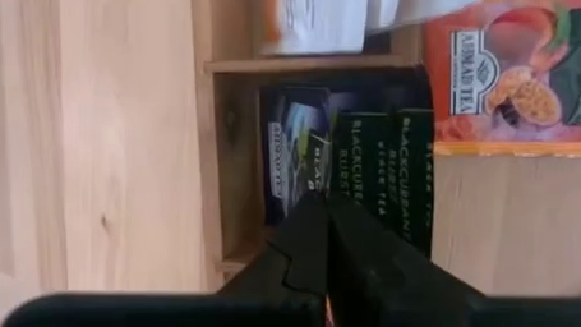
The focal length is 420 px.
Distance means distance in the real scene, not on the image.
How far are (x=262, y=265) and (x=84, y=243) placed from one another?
0.22m

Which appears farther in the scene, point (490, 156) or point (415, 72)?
point (490, 156)

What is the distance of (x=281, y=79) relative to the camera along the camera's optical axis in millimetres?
158

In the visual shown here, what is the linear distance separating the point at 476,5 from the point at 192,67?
0.429ft

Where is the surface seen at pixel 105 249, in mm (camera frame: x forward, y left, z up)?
(242, 110, -51)

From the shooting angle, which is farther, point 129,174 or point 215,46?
point 129,174

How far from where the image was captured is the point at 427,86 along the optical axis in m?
0.12

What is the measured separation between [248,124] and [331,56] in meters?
0.05

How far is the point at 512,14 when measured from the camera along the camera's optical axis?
0.16 m

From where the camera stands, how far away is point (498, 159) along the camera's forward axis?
17.0cm

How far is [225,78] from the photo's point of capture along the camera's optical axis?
0.512 feet

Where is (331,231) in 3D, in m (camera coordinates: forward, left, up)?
(0.086, -0.008, -0.014)

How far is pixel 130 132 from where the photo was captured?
223mm

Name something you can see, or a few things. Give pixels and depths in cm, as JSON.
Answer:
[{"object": "orange-red packet", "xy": [542, 64], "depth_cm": 15.6}]

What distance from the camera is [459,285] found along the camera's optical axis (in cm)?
6.3

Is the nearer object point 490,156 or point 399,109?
point 399,109

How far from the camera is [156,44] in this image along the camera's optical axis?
209 millimetres
